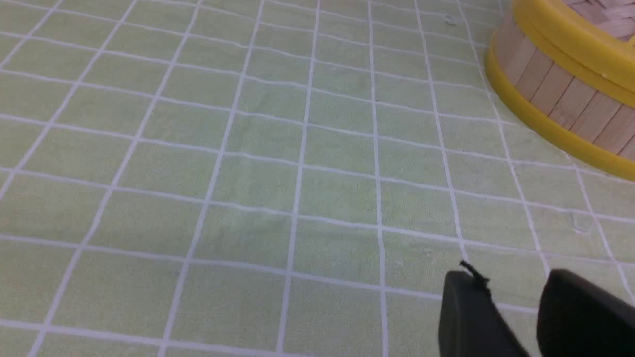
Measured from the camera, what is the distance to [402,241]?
0.263m

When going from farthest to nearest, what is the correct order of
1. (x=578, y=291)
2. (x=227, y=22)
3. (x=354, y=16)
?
1. (x=354, y=16)
2. (x=227, y=22)
3. (x=578, y=291)

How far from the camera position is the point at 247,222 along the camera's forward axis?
25.1 cm

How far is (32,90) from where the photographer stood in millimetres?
287

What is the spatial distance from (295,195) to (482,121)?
0.171m

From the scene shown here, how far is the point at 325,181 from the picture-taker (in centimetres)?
28.3

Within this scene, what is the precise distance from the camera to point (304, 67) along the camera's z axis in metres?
0.363

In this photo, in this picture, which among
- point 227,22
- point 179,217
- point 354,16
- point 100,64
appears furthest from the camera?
point 354,16

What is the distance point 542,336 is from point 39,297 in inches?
7.61

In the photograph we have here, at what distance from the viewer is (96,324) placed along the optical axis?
19.9 centimetres

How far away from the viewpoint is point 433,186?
0.982ft

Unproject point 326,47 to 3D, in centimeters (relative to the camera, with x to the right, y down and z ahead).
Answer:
(0.7, -10.7, 38.8)

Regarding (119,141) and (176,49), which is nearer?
(119,141)

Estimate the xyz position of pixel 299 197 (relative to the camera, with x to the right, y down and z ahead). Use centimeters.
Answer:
(-1.0, 1.1, 27.0)

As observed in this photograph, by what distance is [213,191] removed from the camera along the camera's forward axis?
26.1 cm

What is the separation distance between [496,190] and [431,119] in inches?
2.86

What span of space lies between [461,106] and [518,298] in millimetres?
166

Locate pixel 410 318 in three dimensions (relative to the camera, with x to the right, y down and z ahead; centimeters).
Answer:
(4.5, 6.9, 23.1)

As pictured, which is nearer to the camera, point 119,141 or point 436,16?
point 119,141

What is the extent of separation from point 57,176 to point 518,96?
318 millimetres

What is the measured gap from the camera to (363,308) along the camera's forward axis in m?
0.229

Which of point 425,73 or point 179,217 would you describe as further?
point 425,73

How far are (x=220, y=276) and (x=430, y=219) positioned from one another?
126 millimetres
